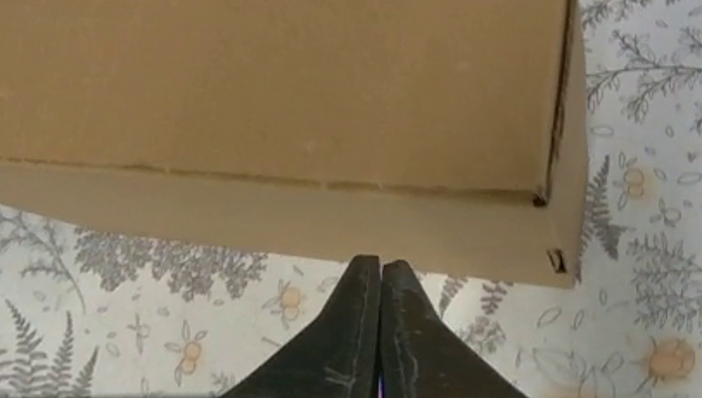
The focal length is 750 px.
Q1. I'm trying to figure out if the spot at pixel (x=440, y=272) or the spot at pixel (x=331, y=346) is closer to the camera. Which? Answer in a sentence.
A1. Between the spot at pixel (x=440, y=272) and the spot at pixel (x=331, y=346), the one more in the foreground is the spot at pixel (x=331, y=346).

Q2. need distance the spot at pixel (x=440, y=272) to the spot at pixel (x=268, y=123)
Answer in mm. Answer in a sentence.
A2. The straight-line distance between the spot at pixel (x=440, y=272) and the spot at pixel (x=268, y=123) is 176mm.

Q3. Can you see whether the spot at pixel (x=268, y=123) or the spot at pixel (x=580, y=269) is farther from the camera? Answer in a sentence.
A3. Of the spot at pixel (x=268, y=123) and the spot at pixel (x=580, y=269), the camera is farther from the spot at pixel (x=580, y=269).

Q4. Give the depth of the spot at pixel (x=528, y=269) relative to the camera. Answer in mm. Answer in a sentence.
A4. Looking through the camera, the spot at pixel (x=528, y=269) is about 290mm away.

